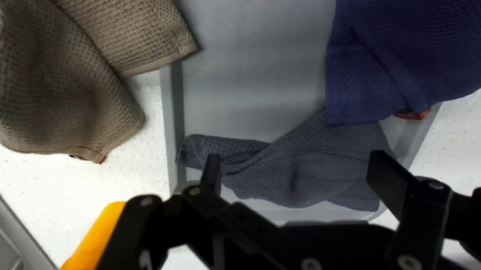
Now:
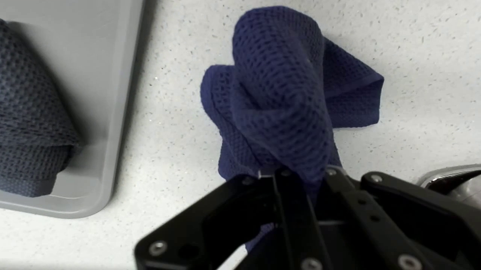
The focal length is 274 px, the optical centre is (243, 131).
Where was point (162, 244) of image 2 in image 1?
on the gripper
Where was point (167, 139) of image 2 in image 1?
[440, 147]
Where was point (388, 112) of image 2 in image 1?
out of view
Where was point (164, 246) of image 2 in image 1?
on the gripper
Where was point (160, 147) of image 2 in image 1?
[432, 155]
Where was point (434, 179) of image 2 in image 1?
out of view
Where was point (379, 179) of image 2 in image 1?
on the gripper
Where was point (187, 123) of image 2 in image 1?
[461, 130]
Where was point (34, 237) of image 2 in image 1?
hidden
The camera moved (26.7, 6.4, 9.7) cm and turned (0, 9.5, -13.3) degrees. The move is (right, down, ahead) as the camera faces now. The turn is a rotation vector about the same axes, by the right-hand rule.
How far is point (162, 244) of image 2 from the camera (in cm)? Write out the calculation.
Match in image 1: it moves with the camera, so can't triangulate
Depth ≈ 8.5 cm
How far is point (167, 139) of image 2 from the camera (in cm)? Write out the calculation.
Match in image 1: (440, 147)
Lens distortion: small
Without the rotation = (440, 147) rotated by (0, -9.5, 13.3) degrees = (370, 181)
Parallax in x = 370 - 167 = 203 px
Pixels from centre = 370 - 243 = 127 px
Depth = (focal length * move right - pixels from centre * move ahead) / parallax = (274 * 26.7 - 127 * 9.7) / 203 = (7315.8 - 1231.9) / 203 = 6083.9 / 203 = 30.0 cm
